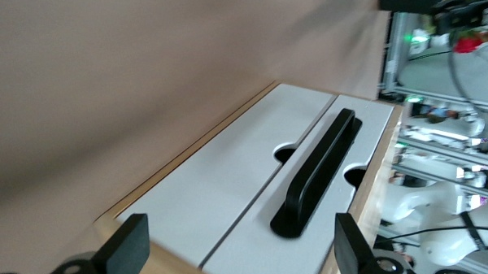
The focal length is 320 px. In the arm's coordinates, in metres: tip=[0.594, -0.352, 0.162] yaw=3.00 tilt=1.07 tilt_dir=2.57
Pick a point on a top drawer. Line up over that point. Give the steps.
Top drawer: pixel (268, 253)
Spot straight below the gripper: (61, 135)
Offset right in the picture ~ 0.053 m
Offset up in the picture ~ -0.097 m
Picture right, in the arm's axes = (cos(yaw), sin(yaw)) = (cos(3.00), sin(3.00)) = (-0.990, 0.141)
Picture up, in the arm's axes = (-sin(yaw), cos(yaw)) = (-0.141, -0.990)
Move = offset right * picture right + offset up * picture up = 0.053 * (-0.990, 0.141) + (-0.097) * (-0.141, -0.990) = (-0.039, 0.104) m
New position = tip + move = (0.594, -0.352) + (-0.039, 0.104) = (0.555, -0.248) m
Distance to move = sqrt((-0.039)**2 + 0.104**2) = 0.111 m
Lined up already (within 0.02 m)? 0.111 >= 0.02, so no
